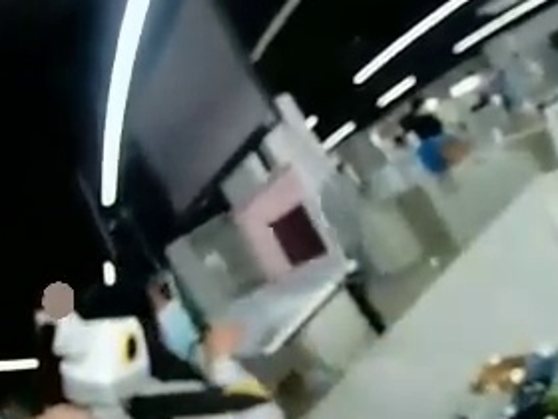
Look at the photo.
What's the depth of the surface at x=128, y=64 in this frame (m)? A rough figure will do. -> The camera is 2.56 m from the surface at x=128, y=64.
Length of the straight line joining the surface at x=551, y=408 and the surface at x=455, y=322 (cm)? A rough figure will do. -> Best guess: 32 cm.
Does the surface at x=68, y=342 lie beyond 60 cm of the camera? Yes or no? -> no
